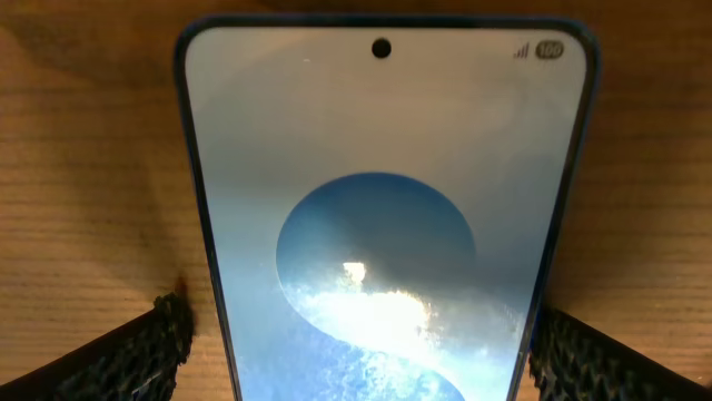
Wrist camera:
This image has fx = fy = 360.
point 488,90 distance from lens: 7 cm.
spatial distance point 6,194 to point 609,226: 14 cm.
lens-to-point 35,354 distance: 11 cm.
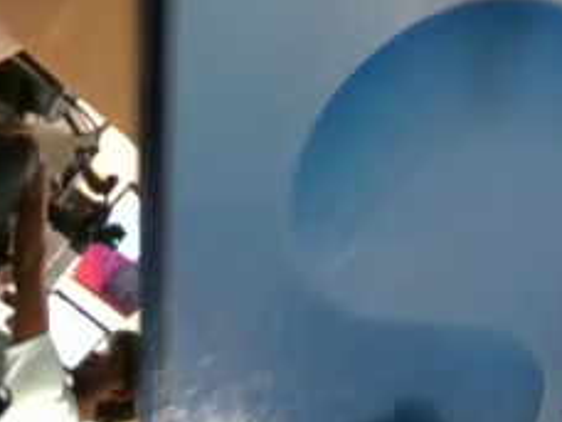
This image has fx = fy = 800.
point 309,359 distance from lens: 11 cm.
spatial distance point 479,40 to point 297,393: 5 cm.
lens-to-point 72,67 distance: 99 cm.
